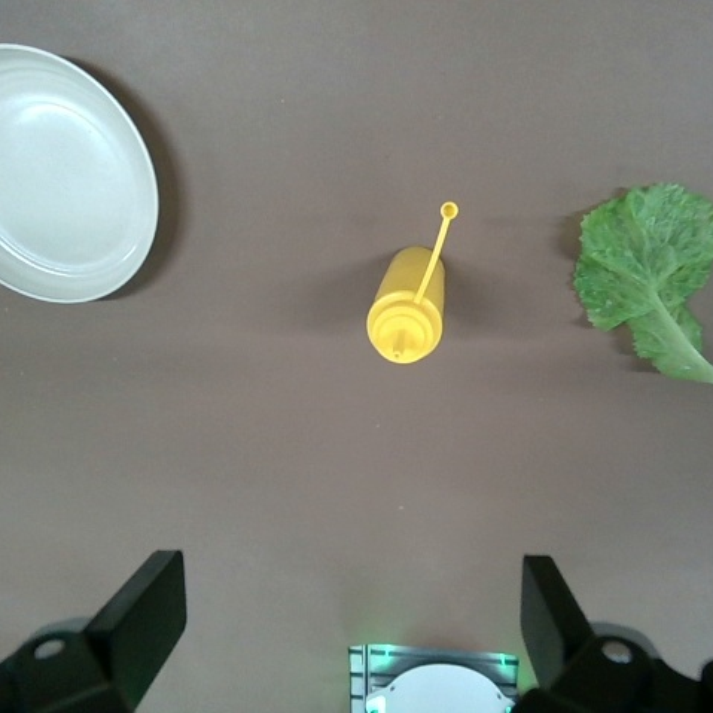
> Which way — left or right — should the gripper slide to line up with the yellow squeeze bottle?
right
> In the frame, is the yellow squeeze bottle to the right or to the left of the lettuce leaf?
left
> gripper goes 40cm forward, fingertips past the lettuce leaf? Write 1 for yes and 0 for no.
1
